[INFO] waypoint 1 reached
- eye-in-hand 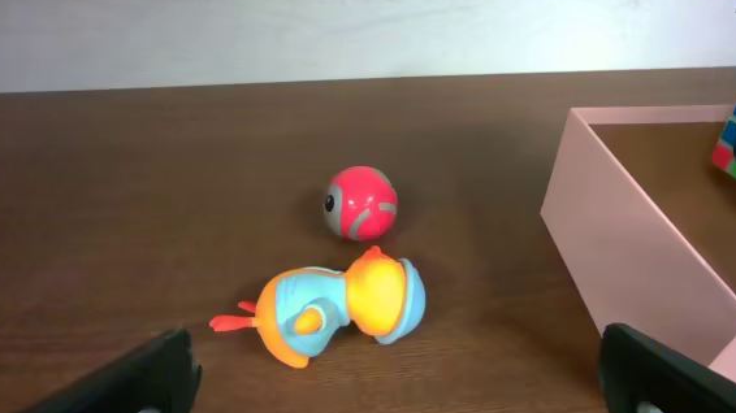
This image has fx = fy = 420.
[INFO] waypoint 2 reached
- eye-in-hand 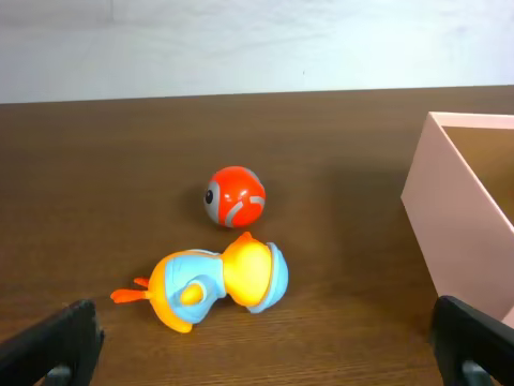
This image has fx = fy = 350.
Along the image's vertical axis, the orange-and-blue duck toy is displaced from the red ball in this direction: down.
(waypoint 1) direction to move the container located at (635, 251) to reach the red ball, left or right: left
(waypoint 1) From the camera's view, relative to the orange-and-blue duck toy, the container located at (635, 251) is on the right.
